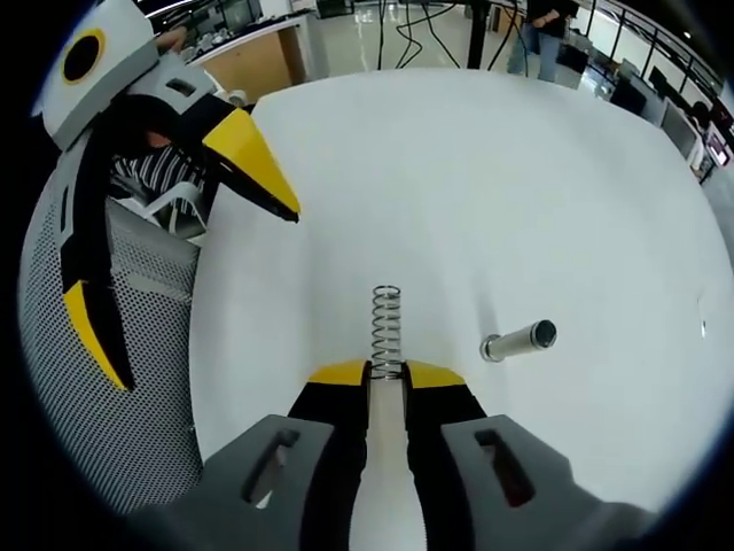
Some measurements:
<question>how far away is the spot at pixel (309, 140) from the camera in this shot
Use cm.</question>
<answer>22.8 cm.</answer>
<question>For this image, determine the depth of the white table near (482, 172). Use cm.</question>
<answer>Looks like 19.1 cm.</answer>
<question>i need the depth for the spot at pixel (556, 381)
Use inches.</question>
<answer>Maybe 4.3 in.</answer>
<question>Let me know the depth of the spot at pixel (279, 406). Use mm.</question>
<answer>It's 118 mm away.</answer>
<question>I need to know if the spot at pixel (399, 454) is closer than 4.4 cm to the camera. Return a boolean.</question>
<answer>False</answer>
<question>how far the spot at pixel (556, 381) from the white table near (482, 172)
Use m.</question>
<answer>approx 0.177 m</answer>
